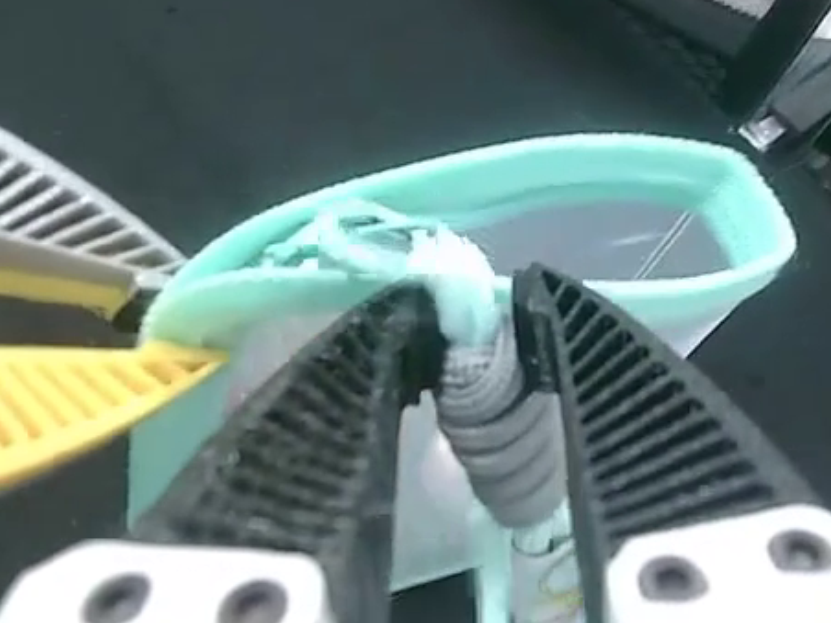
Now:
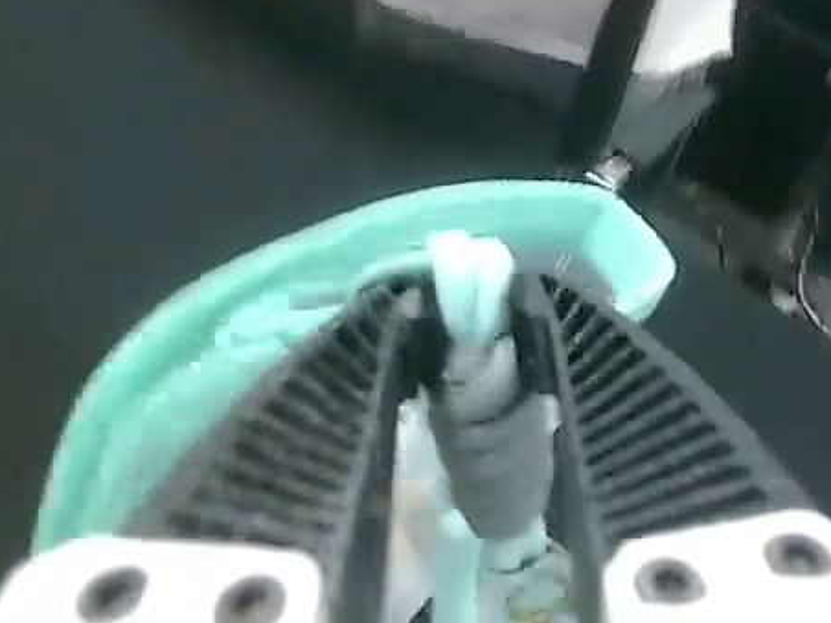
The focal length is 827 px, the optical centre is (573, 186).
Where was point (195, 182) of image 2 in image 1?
[367, 62]
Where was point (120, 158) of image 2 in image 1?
[302, 25]
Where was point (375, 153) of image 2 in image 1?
[538, 67]
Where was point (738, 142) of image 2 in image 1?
out of view
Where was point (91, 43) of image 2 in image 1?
out of view
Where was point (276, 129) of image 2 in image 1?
[448, 24]
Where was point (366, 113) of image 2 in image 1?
[535, 24]
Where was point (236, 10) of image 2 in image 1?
out of view
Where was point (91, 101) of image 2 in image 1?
out of view
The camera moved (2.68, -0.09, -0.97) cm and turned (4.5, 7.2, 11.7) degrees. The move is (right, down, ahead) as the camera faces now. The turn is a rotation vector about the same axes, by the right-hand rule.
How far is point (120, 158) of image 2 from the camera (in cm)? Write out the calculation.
Same point in image 1: (302, 25)
Lens distortion: small
Without the rotation = (302, 25) rotated by (-4.5, -7.2, -11.7) degrees = (163, 156)
Parallax in x = 163 - 120 = 43 px
Pixels from centre = 163 - 573 = -410 px
Depth = (focal length * move right - pixels from centre * move ahead) / parallax = (827 * 2.68 - (-410) * (-0.97)) / 43 = (2216.36 - 397.7) / 43 = 1818.66 / 43 = 42.3 cm
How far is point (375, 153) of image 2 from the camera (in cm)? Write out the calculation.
Same point in image 1: (538, 67)
Lens distortion: small
Without the rotation = (538, 67) rotated by (-4.5, -7.2, -11.7) degrees = (417, 151)
Parallax in x = 417 - 375 = 42 px
Pixels from centre = 417 - 573 = -156 px
Depth = (focal length * move right - pixels from centre * move ahead) / parallax = (827 * 2.68 - (-156) * (-0.97)) / 42 = (2216.36 - 151.32) / 42 = 2065.04 / 42 = 49.2 cm
